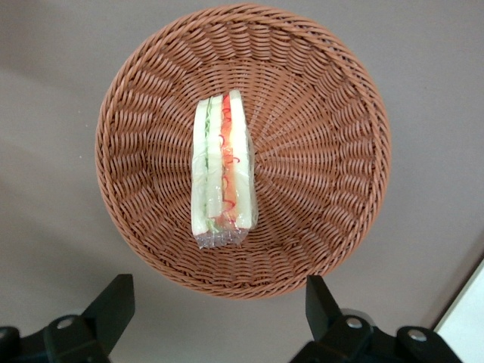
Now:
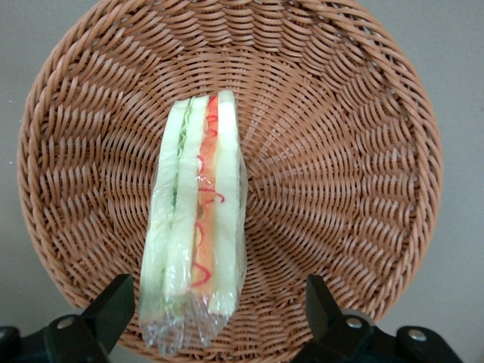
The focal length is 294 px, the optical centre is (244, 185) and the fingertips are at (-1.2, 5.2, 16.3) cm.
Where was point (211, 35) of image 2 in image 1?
[221, 52]
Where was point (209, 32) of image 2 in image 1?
[219, 50]
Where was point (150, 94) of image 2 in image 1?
[180, 97]
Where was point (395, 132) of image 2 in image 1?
[356, 110]
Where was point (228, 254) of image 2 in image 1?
[245, 191]
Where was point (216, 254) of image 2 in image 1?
[237, 191]
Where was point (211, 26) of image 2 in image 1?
[221, 46]
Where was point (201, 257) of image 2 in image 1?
[228, 195]
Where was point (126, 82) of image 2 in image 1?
[163, 90]
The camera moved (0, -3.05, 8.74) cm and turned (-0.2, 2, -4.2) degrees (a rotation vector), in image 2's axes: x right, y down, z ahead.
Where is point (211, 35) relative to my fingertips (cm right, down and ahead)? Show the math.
Match in image 1: (221, 52)
Lens distortion: small
With the camera's turn undone = (221, 52) rotated by (0.2, -2, 4.2) degrees = (221, 49)
Parallax in y = 49 − 35 = 14 px
Pixels from centre = 49 − 185 = -136 px
Depth = (focal length × move down − pixels from centre × move ahead) / parallax = (294 × (-3.05) − (-136) × 8.74) / 14 = (-896.7 − (-1188.64)) / 14 = 291.94 / 14 = 20.9 cm
Right of the camera = (x − centre x) × depth / focal length = (211 − 244) × 20.9 / 294 = -2.3 cm
Down from the camera = (y − centre y) × depth / focal length = (35 − 185) × 20.9 / 294 = -10.7 cm
From the fingertips = (right, down, depth) − fingertips = (-2.3, -10.7, 20.9) − (-1.2, 5.2, 16.3) = (-1.1, -15.9, 4.6) cm
Between the fingers? no
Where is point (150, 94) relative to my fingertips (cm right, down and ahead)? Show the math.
Match in image 1: (180, 97)
Lens distortion: small
With the camera's turn undone = (180, 97) rotated by (0.2, -2, 4.2) degrees = (176, 90)
Parallax in x = 176 − 150 = 26 px
Pixels from centre = 176 − 244 = -68 px
Depth = (focal length × move right − pixels from centre × move ahead) / parallax = (294 × 0 − (-68) × 8.74) / 26 = (0 − (-594.32)) / 26 = 594.32 / 26 = 22.9 cm
Right of the camera = (x − centre x) × depth / focal length = (150 − 244) × 22.9 / 294 = -7.3 cm
Down from the camera = (y − centre y) × depth / focal length = (94 − 185) × 22.9 / 294 = -7.1 cm
From the fingertips = (right, down, depth) − fingertips = (-7.3, -7.1, 22.9) − (-1.2, 5.2, 16.3) = (-6.1, -12.3, 6.6) cm
Between the fingers? no
